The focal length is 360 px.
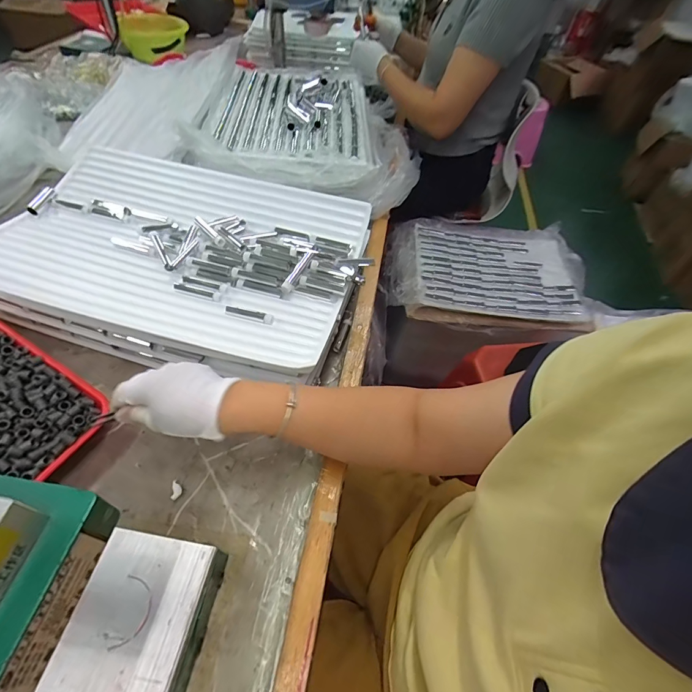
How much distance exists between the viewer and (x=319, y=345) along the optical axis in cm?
44.0

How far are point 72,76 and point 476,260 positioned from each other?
125.0 cm

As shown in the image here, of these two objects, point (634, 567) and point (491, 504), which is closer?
point (634, 567)

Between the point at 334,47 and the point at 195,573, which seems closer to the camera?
the point at 195,573

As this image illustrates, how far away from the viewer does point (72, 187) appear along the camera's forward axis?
58.8cm

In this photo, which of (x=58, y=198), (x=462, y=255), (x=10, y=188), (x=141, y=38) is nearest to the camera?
(x=58, y=198)

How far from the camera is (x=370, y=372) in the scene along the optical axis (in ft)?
2.928

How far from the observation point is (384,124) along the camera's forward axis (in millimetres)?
1011

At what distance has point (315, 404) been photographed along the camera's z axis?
0.370 meters

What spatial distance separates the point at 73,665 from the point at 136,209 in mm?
567

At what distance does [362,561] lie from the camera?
50.0 centimetres

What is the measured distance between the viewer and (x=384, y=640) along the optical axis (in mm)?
406

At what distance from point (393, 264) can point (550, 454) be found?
82.5 centimetres

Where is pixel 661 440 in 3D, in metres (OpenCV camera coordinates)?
(0.161, 0.048, 0.186)

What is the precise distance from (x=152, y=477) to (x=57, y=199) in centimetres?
46.5

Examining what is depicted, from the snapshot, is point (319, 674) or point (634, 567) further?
point (319, 674)

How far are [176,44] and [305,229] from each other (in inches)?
47.99

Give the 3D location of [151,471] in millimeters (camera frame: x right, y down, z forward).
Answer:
(-233, 151, 437)

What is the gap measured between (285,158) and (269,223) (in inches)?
7.02

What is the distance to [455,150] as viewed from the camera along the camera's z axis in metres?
1.065

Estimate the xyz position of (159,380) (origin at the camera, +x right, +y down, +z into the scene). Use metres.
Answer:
(-0.188, 0.035, 0.367)

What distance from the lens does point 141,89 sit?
35.22 inches

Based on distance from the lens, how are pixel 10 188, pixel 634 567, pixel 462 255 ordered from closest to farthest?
pixel 634 567 → pixel 10 188 → pixel 462 255
